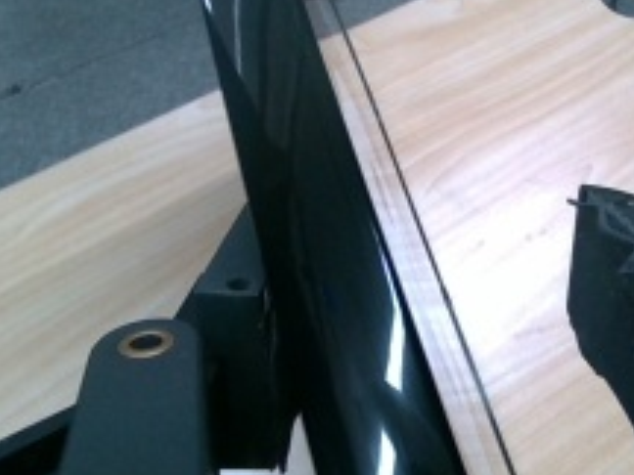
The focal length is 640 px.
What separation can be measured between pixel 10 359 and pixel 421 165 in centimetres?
26.1

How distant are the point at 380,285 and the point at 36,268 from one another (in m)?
0.341

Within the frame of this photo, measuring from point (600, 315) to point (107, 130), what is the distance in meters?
1.229

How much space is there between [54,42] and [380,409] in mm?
1409

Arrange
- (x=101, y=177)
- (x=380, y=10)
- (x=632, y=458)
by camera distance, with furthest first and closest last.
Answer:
1. (x=380, y=10)
2. (x=101, y=177)
3. (x=632, y=458)

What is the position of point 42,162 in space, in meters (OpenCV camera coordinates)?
(-0.487, -0.135, 1.191)

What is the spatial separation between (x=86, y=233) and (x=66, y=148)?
892 mm

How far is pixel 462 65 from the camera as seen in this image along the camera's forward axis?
1.473 ft

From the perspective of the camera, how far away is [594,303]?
0.312ft

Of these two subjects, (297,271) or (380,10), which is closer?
(297,271)

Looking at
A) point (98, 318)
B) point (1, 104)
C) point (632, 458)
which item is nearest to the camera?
point (632, 458)

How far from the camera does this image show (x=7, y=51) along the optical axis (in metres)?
1.307

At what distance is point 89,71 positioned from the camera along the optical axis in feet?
4.215

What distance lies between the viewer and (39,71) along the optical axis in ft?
4.210

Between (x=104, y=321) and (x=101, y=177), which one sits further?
(x=101, y=177)

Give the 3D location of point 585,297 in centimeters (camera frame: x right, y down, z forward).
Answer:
(4.3, 1.0, 9.8)

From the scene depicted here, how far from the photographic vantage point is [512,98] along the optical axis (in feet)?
1.431

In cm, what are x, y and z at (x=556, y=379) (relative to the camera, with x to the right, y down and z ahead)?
(13.4, 8.0, 34.5)

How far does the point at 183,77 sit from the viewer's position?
1282mm

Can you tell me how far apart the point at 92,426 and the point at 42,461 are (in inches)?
0.55

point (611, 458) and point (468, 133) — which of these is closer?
point (611, 458)

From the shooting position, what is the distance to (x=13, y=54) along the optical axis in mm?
1301

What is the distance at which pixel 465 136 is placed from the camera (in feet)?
1.381
